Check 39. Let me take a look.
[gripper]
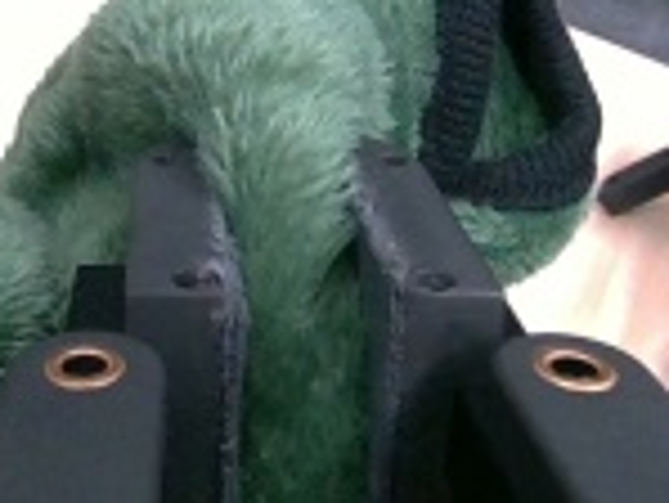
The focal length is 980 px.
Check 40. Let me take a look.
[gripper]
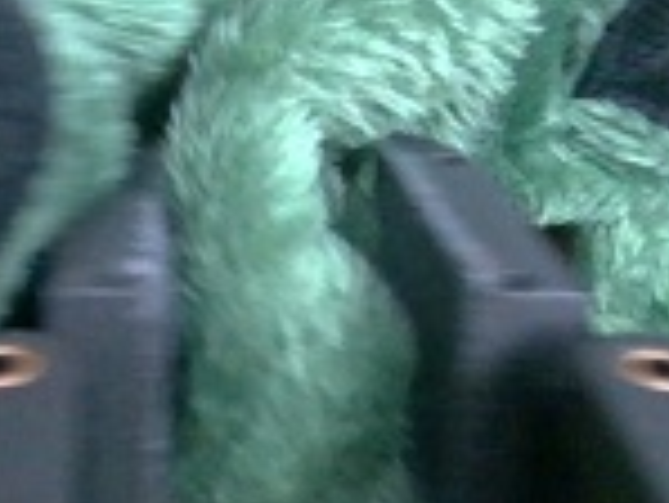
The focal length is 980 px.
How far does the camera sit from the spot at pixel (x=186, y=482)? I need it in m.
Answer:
0.090 meters.
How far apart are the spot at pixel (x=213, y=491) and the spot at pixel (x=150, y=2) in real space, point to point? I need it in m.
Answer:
0.047 meters.
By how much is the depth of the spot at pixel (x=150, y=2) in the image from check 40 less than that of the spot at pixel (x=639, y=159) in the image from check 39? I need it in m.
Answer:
0.428 meters.
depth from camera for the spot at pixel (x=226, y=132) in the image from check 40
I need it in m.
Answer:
0.095 meters.
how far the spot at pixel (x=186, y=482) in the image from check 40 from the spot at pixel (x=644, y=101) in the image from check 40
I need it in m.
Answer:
0.063 meters.
